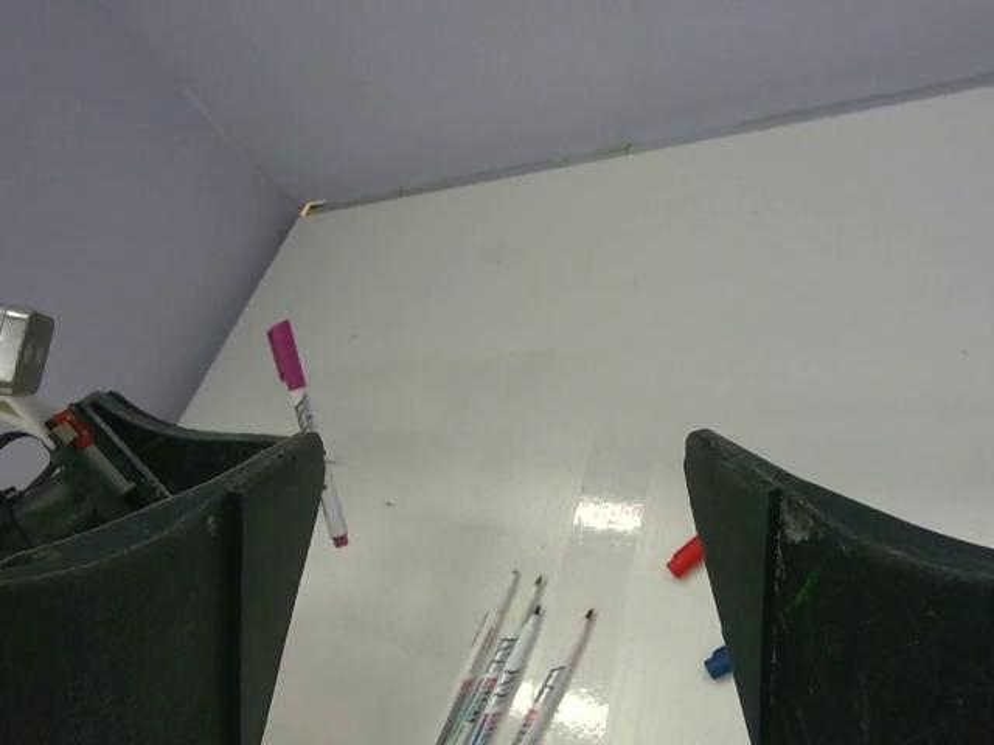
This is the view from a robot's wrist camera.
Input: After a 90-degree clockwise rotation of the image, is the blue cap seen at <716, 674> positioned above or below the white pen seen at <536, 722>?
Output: below
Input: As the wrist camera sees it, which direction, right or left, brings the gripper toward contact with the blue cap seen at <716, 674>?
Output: right
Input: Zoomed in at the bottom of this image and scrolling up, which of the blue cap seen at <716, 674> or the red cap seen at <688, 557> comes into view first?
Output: the blue cap
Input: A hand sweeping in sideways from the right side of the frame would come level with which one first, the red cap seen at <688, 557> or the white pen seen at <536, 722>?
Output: the red cap
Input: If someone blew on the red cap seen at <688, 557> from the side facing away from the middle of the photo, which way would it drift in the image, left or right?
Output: left
